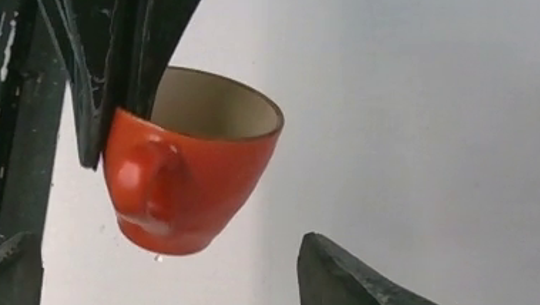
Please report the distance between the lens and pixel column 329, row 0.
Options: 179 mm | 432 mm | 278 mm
432 mm
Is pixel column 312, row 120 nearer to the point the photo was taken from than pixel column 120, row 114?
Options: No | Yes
No
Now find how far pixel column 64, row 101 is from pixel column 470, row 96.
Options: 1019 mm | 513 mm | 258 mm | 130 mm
258 mm
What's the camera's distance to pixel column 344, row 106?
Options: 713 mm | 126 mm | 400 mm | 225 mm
400 mm
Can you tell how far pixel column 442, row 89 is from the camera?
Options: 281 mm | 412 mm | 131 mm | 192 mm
412 mm
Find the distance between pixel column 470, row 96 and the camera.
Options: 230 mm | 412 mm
412 mm
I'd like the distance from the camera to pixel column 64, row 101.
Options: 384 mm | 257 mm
384 mm
